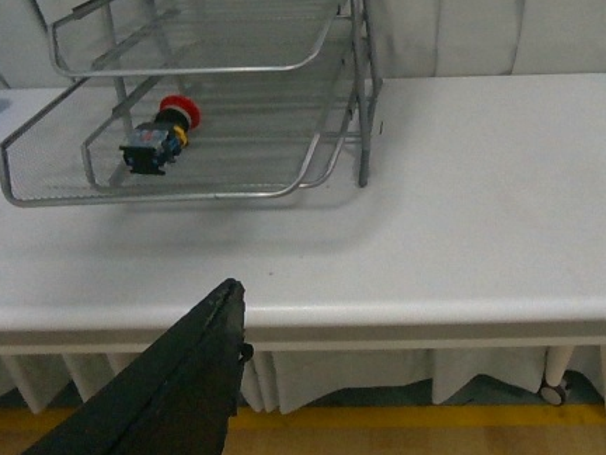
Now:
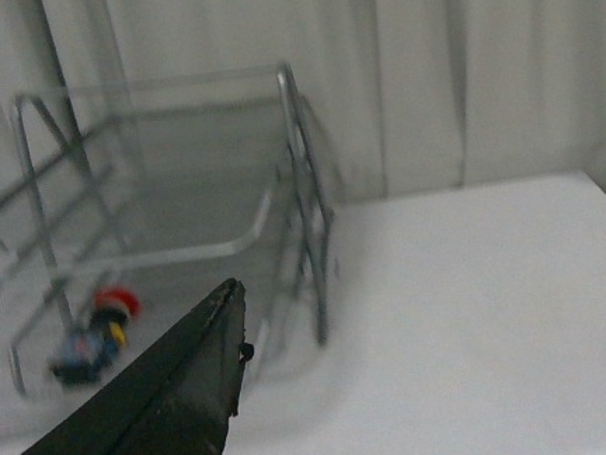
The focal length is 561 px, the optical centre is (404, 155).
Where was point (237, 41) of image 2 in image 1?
out of view
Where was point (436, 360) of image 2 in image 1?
[470, 210]
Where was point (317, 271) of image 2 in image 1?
[364, 123]
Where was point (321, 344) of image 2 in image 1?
[361, 187]
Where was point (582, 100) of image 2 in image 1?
out of view
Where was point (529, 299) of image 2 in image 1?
[566, 173]
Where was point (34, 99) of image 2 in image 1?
out of view
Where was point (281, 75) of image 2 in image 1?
out of view
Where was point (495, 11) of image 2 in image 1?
out of view
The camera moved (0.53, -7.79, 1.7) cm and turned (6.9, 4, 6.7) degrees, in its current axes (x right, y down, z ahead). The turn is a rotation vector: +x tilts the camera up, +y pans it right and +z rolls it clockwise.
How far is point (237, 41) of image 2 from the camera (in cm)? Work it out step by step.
Same point in image 1: out of view, so can't triangulate
Estimated depth ≈ 65.3 cm
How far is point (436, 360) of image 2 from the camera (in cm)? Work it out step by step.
Same point in image 1: (470, 210)
Lens distortion: small
Without the rotation = (470, 210) rotated by (-6.9, -4, -6.7) degrees = (441, 273)
Shift in y = 273 − 360 = -87 px
Pixels from centre = 273 − 155 = 118 px
Depth = (focal length × move down − pixels from centre × move ahead) / shift = (561 × (-7.79) − 118 × 1.7) / (-87) = (-4370.19 − 200.6) / (-87) = -4570.79 / (-87) = 52.5 cm
